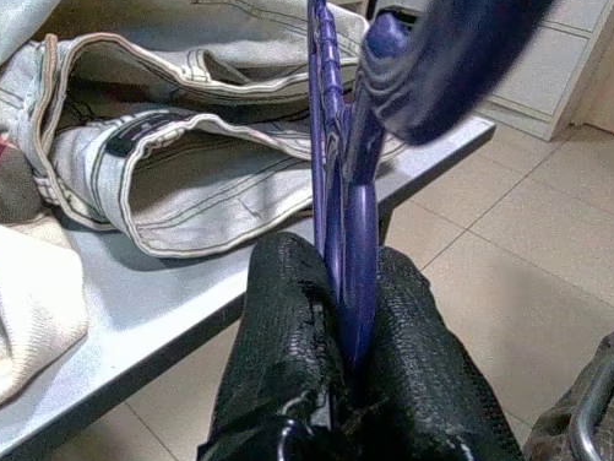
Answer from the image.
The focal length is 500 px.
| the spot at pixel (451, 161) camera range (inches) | 15.5 |
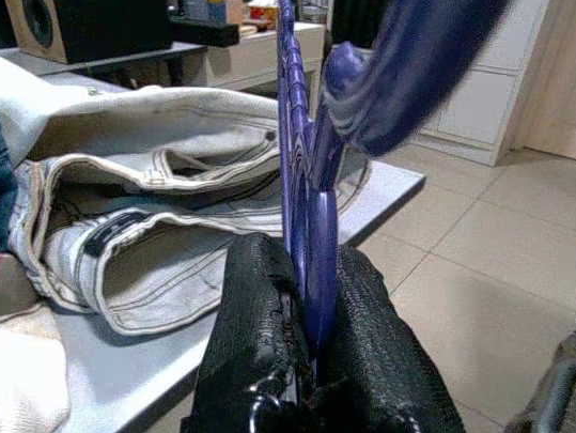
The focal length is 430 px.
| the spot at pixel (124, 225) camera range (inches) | 9.3 |
